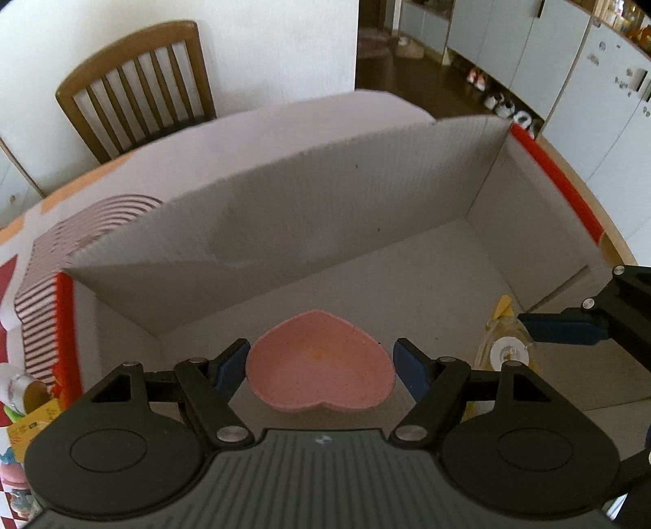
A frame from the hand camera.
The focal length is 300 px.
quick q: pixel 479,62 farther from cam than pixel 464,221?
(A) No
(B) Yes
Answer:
(B) Yes
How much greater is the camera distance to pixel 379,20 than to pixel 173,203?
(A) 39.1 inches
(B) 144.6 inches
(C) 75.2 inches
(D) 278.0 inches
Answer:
(C) 75.2 inches
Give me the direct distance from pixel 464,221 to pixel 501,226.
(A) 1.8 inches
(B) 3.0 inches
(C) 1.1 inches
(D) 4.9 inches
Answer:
(A) 1.8 inches
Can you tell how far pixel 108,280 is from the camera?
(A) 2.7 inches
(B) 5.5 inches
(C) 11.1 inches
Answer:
(B) 5.5 inches
